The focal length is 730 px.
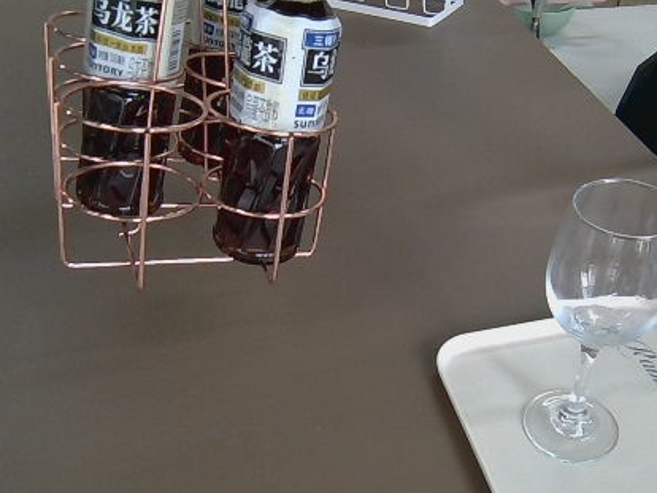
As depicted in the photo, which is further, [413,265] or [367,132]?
[367,132]

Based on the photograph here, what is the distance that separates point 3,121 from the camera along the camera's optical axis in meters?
0.979

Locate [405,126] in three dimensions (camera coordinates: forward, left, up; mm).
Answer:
(937, -98, 153)

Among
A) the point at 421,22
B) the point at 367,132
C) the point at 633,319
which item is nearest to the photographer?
the point at 633,319

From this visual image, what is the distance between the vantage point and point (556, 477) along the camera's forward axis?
0.498 metres

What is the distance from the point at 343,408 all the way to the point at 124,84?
278 mm

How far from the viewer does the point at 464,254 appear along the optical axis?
71.6 centimetres

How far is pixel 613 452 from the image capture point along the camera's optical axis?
0.513 m

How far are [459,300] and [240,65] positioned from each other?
0.297 m

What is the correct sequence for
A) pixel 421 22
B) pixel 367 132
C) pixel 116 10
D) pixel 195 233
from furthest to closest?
pixel 421 22
pixel 367 132
pixel 195 233
pixel 116 10

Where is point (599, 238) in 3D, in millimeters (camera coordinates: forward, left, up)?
(409, -154, 5)

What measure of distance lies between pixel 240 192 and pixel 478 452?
0.816 ft

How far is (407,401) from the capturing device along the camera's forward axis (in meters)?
0.564

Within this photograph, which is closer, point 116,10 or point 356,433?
point 116,10

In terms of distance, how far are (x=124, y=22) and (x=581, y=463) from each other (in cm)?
42.5

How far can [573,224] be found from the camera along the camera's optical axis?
0.423 meters

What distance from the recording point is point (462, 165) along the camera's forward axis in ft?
2.794

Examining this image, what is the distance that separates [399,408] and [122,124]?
28.5 centimetres

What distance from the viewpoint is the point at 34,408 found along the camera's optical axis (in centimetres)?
57.8

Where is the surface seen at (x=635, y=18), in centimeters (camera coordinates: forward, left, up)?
(151.1, -63.7, 47.5)

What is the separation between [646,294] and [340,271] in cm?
33.2

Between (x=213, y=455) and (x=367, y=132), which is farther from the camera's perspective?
(x=367, y=132)

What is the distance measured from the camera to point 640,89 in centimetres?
94.6
